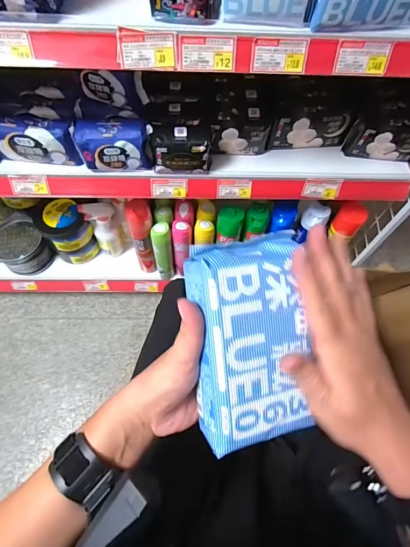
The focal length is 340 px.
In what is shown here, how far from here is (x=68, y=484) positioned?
0.255 metres

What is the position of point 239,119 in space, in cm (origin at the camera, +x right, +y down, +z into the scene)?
(6.4, -28.4, 61.8)

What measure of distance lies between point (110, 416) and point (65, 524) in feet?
0.260

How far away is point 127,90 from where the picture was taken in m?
0.580

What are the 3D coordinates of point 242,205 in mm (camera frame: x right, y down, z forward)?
(88, -159, 787)

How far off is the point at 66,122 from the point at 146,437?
0.557 m

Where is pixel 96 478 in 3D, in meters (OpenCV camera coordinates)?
(-0.085, 0.160, 0.262)

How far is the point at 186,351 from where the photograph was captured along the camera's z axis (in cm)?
25.0

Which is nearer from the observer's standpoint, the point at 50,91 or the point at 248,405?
the point at 248,405

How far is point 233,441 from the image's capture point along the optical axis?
25.6 cm

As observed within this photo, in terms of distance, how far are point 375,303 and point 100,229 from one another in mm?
854

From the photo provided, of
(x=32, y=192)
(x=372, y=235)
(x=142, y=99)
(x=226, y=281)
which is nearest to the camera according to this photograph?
(x=226, y=281)

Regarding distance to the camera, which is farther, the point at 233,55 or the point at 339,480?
the point at 233,55

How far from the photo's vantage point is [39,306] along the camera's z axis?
1.066 meters

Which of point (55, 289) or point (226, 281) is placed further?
point (55, 289)

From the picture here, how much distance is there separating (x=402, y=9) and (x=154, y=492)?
65.5cm

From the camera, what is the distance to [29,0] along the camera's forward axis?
15.49 inches

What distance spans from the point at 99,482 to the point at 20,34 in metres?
0.512

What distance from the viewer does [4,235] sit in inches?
37.11

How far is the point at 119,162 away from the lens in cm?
63.5

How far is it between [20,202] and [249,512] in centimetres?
96.7

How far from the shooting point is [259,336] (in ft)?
0.836

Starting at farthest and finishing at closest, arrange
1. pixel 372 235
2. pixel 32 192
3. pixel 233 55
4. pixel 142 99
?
pixel 372 235 > pixel 32 192 > pixel 142 99 > pixel 233 55
